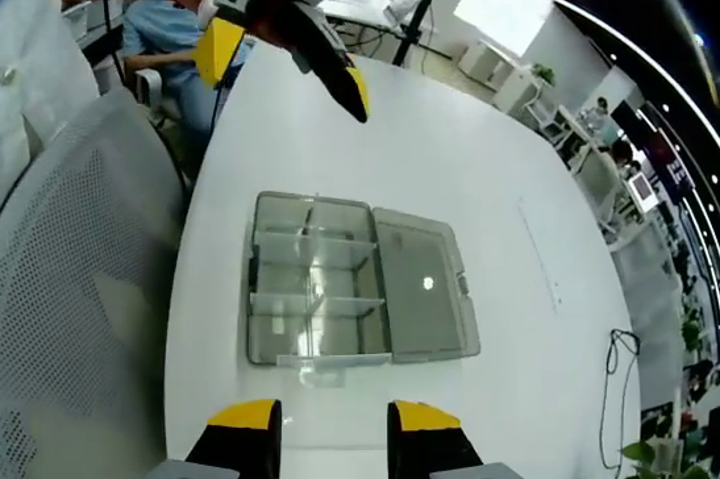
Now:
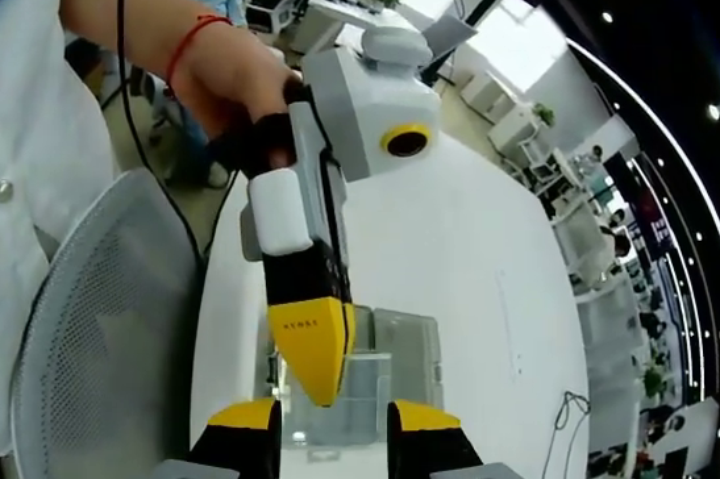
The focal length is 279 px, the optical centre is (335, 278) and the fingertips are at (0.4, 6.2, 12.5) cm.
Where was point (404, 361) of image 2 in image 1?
[419, 268]
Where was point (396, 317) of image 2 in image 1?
[403, 220]
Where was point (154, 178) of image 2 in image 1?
[137, 103]
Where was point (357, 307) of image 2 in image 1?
[352, 204]
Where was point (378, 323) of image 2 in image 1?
[380, 225]
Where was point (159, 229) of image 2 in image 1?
[142, 150]
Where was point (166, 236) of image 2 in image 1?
[149, 157]
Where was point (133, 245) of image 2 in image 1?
[114, 156]
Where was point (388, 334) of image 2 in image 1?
[395, 240]
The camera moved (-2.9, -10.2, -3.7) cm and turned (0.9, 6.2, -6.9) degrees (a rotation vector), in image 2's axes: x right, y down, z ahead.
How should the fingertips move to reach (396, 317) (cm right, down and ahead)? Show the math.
Same point in image 1: (403, 220)
Lens distortion: small
With the camera's turn undone = (403, 220) rotated by (-0.9, -6.2, 6.9) degrees = (378, 232)
Parallax in y = 232 - 317 = -85 px
Pixels from centre = 232 - 278 = -46 px
Depth = (focal length × move down - pixels from centre × move ahead) / parallax = (279 × (-10.2) - (-46) × (-3.7)) / (-85) = (-2845.8 - 170.2) / (-85) = -3016 / (-85) = 35.5 cm
Right of the camera ≈ 8.0 cm
Down from the camera ≈ 5.1 cm
From the fingertips = (right, down, depth) - fingertips = (8.0, 5.1, 35.5) - (0.4, 6.2, 12.5) = (7.6, -1.1, 23.0) cm
Between the fingers? no
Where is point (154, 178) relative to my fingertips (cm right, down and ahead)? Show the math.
Same point in image 1: (137, 103)
Lens distortion: too large to triangulate
Depth by eye ≈ 20.0 cm
Right of the camera ≈ -16.2 cm
Down from the camera ≈ -9.0 cm
From the fingertips = (right, down, depth) - fingertips = (-16.2, -9.0, 20.0) - (0.4, 6.2, 12.5) = (-16.6, -15.2, 7.5) cm
Between the fingers? no
